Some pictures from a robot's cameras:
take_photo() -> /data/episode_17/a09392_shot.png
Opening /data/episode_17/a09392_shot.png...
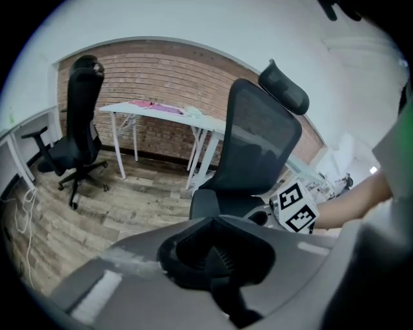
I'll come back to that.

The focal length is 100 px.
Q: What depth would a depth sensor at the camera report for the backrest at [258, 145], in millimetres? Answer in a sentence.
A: It's about 408 mm away.
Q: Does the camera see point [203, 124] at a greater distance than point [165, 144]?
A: No
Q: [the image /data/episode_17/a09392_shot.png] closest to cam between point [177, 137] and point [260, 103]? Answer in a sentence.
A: That's point [260, 103].
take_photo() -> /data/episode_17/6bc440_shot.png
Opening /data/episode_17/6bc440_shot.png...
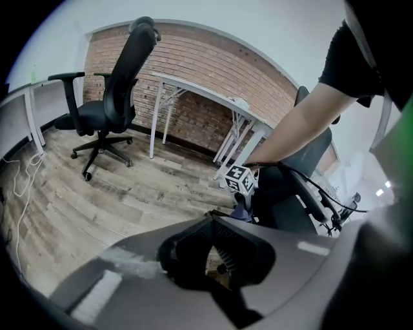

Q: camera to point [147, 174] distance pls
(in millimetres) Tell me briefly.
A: About 752 mm.
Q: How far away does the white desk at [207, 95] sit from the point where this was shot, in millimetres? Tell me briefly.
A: Roughly 537 mm.
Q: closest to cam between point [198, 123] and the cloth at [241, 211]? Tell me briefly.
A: the cloth at [241, 211]
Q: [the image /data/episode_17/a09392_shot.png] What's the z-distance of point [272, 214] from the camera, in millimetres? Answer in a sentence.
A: Its depth is about 196 mm.
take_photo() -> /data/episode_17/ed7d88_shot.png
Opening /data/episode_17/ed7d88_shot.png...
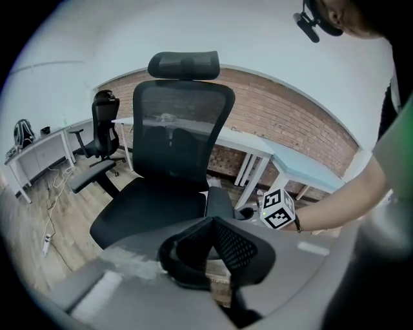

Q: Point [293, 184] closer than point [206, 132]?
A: No
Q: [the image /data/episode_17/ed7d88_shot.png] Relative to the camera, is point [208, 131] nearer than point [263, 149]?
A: Yes
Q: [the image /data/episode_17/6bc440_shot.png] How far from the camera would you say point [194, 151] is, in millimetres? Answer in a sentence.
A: The camera is 1313 mm from point [194, 151].
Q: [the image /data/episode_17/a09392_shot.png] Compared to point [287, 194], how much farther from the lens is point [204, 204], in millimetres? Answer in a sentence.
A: Point [204, 204] is 93 mm farther back.
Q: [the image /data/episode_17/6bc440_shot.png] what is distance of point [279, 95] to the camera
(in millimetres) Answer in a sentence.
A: That's 863 mm.
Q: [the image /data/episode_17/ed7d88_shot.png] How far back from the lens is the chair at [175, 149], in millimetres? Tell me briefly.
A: Around 439 mm.
